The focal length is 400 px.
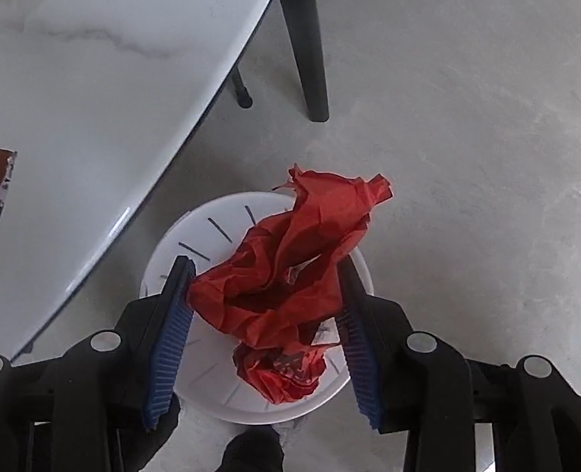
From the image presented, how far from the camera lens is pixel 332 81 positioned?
1.010 meters

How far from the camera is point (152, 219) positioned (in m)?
0.979

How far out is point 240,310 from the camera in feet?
0.337

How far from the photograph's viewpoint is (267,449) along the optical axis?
0.716 metres

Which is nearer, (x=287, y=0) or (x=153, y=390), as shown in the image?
(x=153, y=390)

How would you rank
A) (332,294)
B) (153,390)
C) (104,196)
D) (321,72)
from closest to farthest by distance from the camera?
(153,390) < (332,294) < (104,196) < (321,72)

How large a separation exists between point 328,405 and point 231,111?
2.571 ft

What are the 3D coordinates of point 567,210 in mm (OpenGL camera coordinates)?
(769, 35, -917)

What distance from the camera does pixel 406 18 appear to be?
1032mm

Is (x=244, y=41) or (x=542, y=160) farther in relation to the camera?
(x=542, y=160)

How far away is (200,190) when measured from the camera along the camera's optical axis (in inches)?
38.75

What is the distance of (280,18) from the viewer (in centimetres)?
105.3

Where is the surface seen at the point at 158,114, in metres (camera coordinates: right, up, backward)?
(-0.075, 0.068, -0.213)

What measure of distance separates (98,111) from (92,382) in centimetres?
19.8

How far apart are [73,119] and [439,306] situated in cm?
88.2

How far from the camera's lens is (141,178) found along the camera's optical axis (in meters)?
0.208

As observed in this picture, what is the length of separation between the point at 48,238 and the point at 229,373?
1.183 feet

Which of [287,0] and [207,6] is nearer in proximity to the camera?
[207,6]

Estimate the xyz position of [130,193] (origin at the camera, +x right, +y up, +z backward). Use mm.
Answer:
(-87, 22, -207)

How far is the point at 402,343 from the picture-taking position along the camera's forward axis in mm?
83

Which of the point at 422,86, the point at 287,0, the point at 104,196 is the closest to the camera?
the point at 104,196

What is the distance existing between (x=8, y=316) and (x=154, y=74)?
0.177 m

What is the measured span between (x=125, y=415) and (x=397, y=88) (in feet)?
3.512
